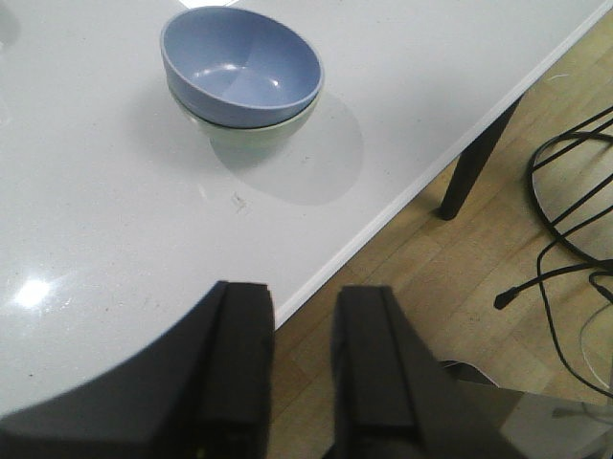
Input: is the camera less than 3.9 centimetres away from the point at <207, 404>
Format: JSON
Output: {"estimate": false}
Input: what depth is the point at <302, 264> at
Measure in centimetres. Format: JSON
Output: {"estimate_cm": 37.7}
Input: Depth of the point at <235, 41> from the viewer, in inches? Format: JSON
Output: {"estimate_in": 17.4}
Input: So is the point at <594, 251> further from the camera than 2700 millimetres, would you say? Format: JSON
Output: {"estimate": false}
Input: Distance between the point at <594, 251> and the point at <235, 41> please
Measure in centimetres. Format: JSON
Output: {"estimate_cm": 121.0}
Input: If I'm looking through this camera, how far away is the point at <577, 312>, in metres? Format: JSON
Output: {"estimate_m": 1.193}
